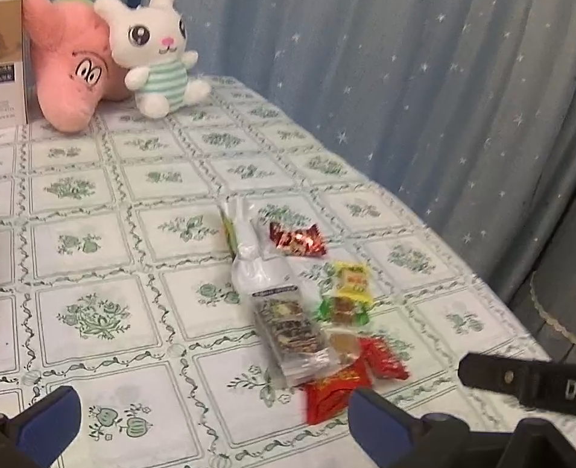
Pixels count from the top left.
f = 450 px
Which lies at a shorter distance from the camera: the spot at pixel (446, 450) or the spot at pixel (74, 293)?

spot at pixel (446, 450)

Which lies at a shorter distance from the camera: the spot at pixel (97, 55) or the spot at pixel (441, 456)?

spot at pixel (441, 456)

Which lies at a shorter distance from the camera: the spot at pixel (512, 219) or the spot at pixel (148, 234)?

spot at pixel (148, 234)

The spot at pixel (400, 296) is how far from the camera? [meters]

0.393

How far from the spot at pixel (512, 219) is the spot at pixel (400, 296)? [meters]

0.946

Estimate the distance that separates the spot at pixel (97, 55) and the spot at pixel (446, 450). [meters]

0.604

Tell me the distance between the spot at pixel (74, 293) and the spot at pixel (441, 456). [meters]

0.300

